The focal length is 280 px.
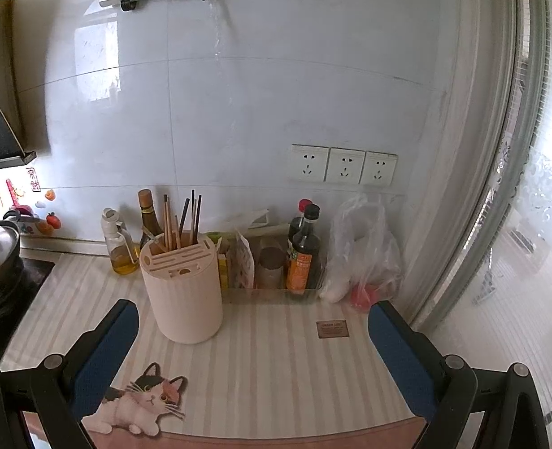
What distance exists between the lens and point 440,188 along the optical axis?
529 mm

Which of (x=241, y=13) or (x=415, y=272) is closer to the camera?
(x=241, y=13)

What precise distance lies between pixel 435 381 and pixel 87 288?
0.74 m

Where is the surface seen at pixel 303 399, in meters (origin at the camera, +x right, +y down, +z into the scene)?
(0.060, 0.340, 0.464)

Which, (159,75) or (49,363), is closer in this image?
(49,363)

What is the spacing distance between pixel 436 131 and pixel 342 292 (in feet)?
1.44

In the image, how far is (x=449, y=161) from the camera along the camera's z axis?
0.50 m

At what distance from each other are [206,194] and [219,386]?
0.42 m

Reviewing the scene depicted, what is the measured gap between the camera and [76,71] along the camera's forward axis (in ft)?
1.39

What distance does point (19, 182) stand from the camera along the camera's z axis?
535 mm

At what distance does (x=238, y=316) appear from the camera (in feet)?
2.00

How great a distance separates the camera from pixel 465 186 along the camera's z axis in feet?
1.63

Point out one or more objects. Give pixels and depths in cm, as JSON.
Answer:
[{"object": "cream ribbed cylindrical utensil holder", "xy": [183, 288], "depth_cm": 44.1}]

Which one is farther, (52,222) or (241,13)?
(52,222)

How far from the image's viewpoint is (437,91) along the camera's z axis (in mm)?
504

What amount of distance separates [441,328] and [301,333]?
0.37 metres

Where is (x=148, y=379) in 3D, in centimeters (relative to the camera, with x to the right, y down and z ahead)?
(-24.3, 30.2, 43.9)

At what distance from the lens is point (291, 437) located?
1.298 ft
